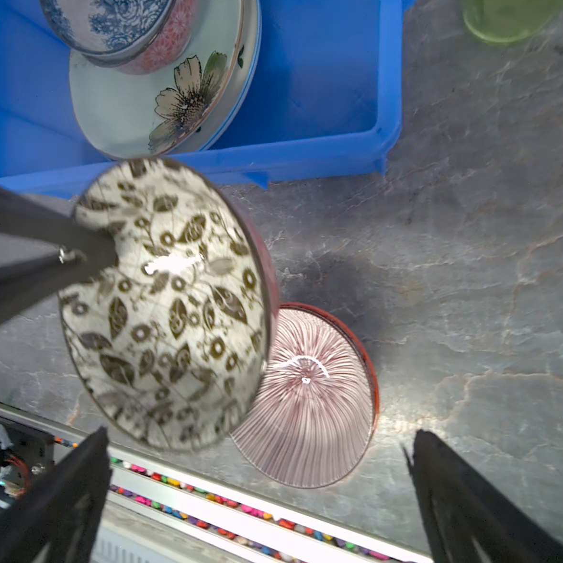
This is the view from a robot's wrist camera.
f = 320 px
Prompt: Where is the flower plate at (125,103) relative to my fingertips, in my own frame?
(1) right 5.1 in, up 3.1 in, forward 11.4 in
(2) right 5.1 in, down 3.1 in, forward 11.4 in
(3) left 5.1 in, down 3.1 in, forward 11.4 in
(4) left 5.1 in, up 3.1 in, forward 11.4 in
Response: 4

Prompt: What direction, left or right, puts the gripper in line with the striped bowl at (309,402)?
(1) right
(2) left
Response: 1

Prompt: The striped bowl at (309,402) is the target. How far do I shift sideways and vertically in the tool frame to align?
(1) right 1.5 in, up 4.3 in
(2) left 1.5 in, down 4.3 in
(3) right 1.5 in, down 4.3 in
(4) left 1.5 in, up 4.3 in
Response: 3

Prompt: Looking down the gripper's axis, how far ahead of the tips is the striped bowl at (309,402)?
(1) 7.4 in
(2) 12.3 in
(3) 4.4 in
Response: 3

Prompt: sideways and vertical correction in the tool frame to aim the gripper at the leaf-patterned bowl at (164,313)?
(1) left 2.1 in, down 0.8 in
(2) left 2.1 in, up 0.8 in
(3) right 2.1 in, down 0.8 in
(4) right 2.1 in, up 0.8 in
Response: 1

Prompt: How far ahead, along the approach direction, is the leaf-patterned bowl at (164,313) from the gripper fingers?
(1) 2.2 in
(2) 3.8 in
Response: 2

